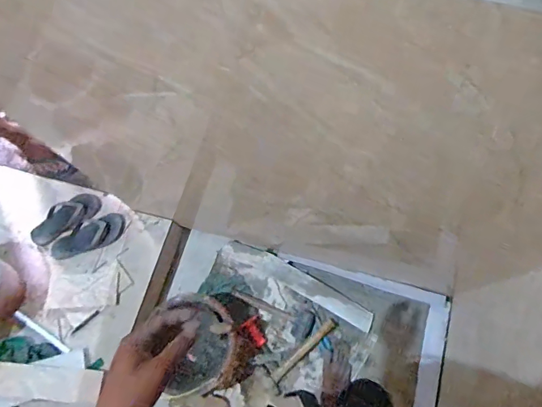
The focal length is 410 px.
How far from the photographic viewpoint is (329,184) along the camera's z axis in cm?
148.8

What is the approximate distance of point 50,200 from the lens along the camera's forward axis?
1.590 m

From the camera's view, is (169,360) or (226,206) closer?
(169,360)

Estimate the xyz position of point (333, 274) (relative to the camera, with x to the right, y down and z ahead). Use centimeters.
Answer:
(21.7, 24.4, 140.2)

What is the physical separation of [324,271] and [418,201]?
1.322 feet

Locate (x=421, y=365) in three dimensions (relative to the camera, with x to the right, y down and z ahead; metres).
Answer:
(0.477, 0.514, 1.265)

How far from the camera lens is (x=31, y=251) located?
1.470 metres

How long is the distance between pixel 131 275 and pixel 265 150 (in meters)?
0.631

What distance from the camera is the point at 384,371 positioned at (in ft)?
4.281

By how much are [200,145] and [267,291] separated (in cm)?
57.0

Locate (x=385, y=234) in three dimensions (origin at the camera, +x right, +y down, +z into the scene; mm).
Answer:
(408, 111, 1421)

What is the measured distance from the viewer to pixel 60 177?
5.198 feet

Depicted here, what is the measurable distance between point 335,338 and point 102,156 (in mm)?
1067

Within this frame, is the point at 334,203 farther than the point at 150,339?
Yes

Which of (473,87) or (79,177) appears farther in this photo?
(79,177)

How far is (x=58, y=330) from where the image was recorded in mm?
1389

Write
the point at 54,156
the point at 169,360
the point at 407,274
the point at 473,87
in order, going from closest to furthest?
1. the point at 473,87
2. the point at 169,360
3. the point at 407,274
4. the point at 54,156

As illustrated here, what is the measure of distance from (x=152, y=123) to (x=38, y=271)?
2.057ft

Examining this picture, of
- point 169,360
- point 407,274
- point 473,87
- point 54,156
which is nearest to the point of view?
point 473,87

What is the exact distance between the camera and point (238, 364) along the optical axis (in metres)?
1.363

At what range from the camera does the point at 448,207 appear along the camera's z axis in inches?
51.43

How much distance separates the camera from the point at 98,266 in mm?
1431

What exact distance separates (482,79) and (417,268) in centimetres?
109.5
